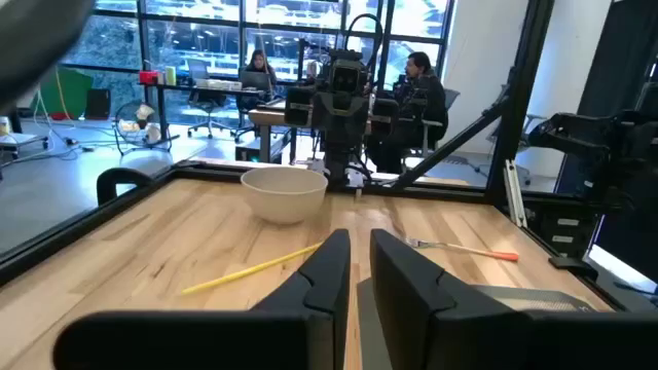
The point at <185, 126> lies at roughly 4.06 m from the camera.
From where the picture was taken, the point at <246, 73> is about 3.59 m away.
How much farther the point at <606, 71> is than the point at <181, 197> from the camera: 1.90 m.
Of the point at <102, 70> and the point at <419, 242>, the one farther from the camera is the point at <102, 70>.
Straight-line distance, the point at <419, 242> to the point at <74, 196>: 3.01 m.
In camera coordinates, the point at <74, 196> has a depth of 2.62 m.
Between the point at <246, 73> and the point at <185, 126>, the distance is 1.10 m.
